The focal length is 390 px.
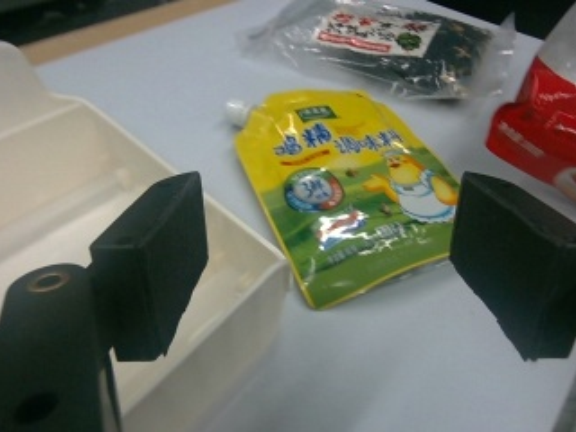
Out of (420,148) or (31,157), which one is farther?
(420,148)

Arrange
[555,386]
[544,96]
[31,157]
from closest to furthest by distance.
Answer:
[555,386]
[31,157]
[544,96]

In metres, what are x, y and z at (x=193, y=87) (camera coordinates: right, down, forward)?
(-0.091, -0.124, 0.380)

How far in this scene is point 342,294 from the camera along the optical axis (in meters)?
0.227

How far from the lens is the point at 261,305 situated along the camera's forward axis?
151 mm

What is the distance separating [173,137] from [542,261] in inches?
11.87

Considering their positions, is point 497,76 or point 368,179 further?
point 497,76

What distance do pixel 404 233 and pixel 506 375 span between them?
96 mm

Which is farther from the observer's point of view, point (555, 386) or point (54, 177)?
point (54, 177)

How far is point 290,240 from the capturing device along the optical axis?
24.7 cm

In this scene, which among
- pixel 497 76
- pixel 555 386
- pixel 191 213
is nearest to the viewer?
pixel 191 213

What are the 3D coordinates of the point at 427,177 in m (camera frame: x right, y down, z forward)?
(0.101, -0.028, 0.278)

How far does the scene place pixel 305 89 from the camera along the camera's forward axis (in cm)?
38.6

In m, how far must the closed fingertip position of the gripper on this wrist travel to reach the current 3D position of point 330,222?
0.140

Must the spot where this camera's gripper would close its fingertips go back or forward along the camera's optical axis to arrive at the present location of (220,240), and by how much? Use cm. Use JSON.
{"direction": "forward", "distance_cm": 11.4}

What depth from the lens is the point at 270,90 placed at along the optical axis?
14.97 inches

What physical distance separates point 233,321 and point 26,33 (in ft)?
7.095

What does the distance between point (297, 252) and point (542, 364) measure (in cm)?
15.2

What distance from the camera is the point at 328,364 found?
0.207 metres

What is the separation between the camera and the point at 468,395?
0.649ft

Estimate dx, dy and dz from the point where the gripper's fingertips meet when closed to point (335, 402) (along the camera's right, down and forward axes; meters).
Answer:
(0.014, 0.098, 0.087)

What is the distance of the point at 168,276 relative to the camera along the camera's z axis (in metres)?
0.085

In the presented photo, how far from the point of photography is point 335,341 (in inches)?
8.48

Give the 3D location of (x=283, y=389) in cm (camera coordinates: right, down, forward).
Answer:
(-0.2, 8.8, 19.8)

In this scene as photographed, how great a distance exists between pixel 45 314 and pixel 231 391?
0.151 metres

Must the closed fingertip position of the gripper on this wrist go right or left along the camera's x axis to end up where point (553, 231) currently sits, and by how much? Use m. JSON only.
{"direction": "right", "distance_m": 0.043}

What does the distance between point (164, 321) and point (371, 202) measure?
196 millimetres
